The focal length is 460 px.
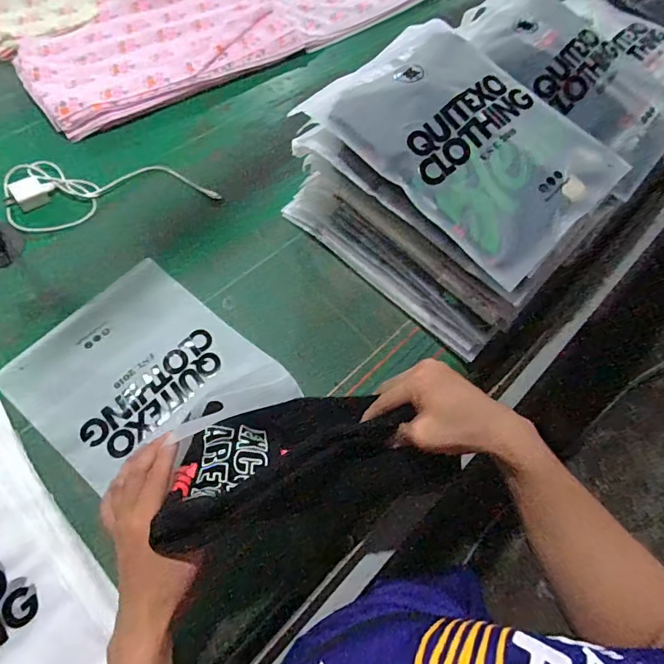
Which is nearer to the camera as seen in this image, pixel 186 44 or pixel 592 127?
pixel 592 127

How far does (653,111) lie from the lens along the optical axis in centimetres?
65.3

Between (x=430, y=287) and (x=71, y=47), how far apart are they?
2.460 feet

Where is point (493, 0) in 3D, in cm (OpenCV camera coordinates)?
(25.0, -51.2, 71.9)

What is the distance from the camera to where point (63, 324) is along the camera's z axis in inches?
24.20

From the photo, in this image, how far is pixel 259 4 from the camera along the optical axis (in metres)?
0.933

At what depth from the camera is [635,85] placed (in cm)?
64.9

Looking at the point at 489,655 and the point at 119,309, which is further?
the point at 119,309

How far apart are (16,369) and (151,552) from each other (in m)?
0.337

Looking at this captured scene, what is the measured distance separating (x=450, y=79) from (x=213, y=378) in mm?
475

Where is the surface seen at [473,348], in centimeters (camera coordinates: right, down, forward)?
(19.1, 2.3, 63.2)

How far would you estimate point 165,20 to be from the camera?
871 millimetres

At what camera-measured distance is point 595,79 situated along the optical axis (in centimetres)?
64.1

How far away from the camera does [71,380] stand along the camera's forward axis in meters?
0.579

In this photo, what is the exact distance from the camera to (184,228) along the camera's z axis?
0.724 m

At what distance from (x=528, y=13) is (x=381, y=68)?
263 millimetres

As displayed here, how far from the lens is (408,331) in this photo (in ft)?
2.167

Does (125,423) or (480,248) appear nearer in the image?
(480,248)

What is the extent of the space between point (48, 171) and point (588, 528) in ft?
2.743

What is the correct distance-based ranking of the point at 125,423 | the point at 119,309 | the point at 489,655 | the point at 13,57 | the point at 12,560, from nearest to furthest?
1. the point at 489,655
2. the point at 12,560
3. the point at 125,423
4. the point at 119,309
5. the point at 13,57

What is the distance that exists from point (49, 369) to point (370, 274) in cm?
44.8

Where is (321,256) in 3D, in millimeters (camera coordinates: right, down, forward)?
(-16, -116, 711)

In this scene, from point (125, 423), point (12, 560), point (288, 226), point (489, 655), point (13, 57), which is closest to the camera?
point (489, 655)
